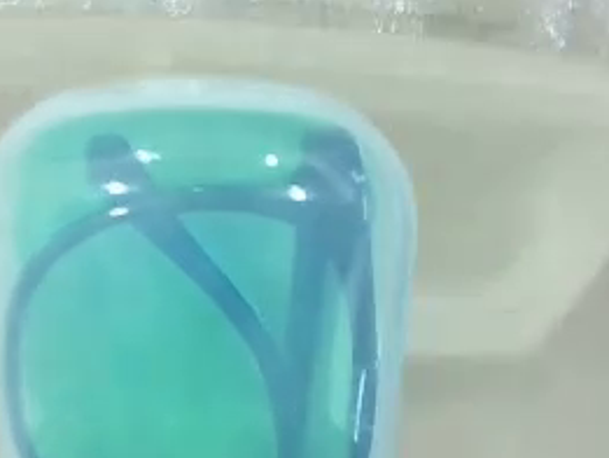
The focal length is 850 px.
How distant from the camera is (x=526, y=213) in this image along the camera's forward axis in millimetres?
224

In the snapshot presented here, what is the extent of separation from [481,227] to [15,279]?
15.1cm

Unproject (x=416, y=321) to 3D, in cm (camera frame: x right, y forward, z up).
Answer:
(3.6, 26.9, -2.9)

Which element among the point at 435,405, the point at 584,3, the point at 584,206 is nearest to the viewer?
the point at 584,206

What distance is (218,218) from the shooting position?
0.10m

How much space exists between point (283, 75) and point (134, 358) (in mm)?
95

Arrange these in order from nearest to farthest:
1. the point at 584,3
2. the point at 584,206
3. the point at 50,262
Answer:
1. the point at 50,262
2. the point at 584,206
3. the point at 584,3

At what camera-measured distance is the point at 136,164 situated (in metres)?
0.10

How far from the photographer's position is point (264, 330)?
4.20 inches

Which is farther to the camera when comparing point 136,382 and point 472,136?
point 472,136

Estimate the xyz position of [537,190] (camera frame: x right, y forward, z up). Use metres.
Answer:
(0.061, 0.215, 0.011)

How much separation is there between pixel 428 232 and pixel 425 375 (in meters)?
0.11

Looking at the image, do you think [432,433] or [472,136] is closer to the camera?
[472,136]

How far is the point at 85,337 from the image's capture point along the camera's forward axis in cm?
10.5

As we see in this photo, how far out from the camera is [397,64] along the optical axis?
0.18 m

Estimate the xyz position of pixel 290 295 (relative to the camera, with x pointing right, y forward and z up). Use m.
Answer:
(-0.002, 0.106, -0.008)

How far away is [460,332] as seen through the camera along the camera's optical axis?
0.916ft

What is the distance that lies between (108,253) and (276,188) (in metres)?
0.02

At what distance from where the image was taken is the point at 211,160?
4.07 inches

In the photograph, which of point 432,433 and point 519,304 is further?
point 432,433

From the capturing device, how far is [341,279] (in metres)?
0.11

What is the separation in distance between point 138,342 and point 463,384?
0.24 meters

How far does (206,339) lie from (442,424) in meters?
0.24
